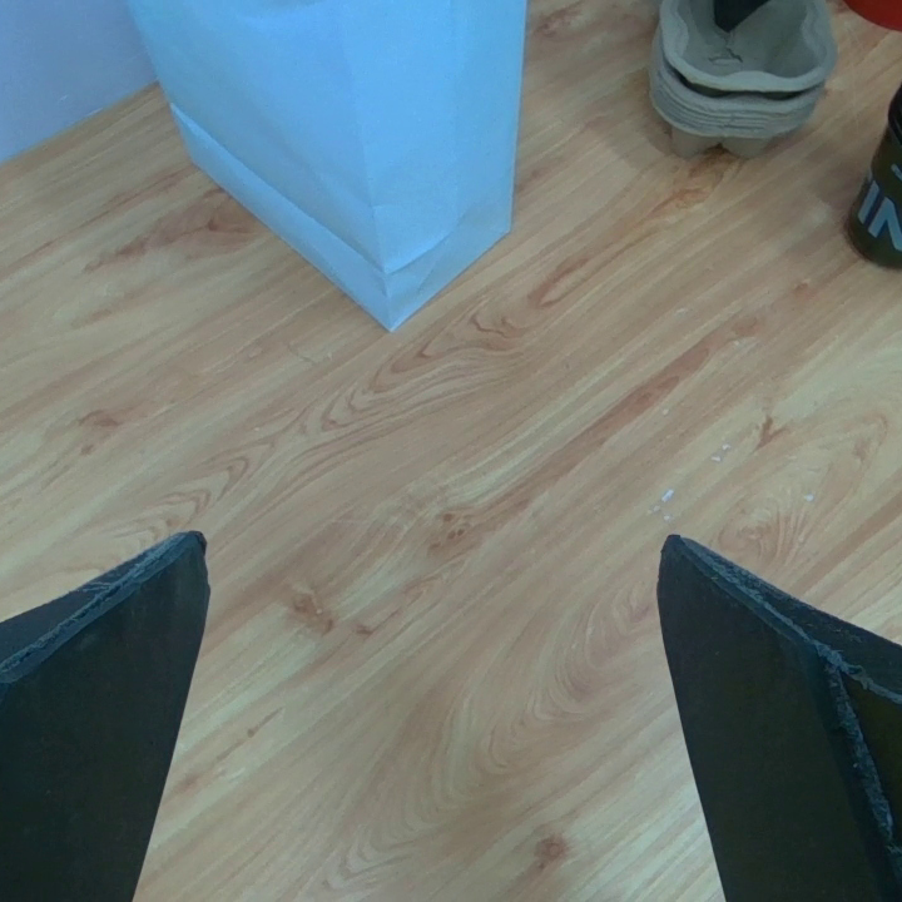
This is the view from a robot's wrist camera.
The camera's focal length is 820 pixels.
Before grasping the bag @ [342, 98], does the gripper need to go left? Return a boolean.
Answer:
True
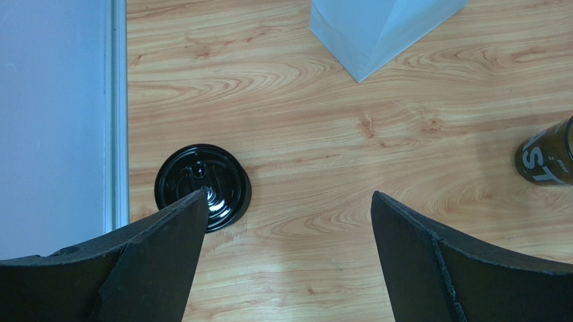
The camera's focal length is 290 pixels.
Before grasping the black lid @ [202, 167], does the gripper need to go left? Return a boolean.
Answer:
True
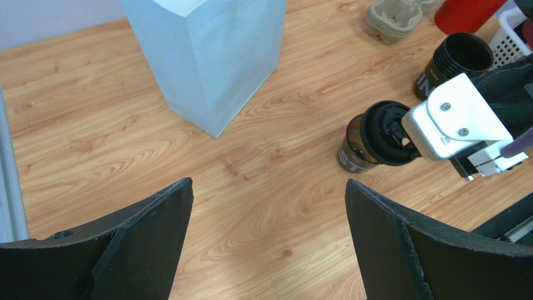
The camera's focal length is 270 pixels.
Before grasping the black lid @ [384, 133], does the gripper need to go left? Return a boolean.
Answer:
False
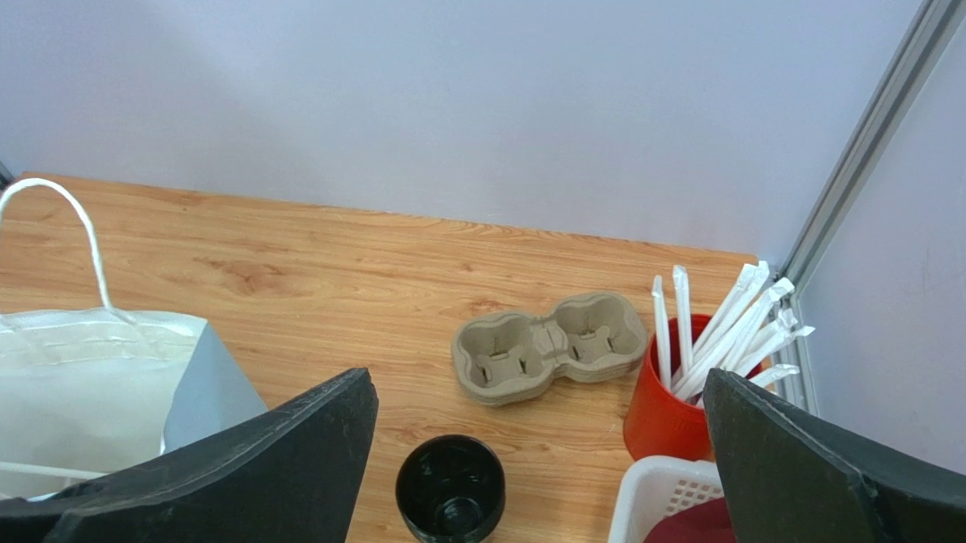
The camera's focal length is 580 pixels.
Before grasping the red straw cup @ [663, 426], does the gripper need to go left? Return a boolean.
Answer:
False
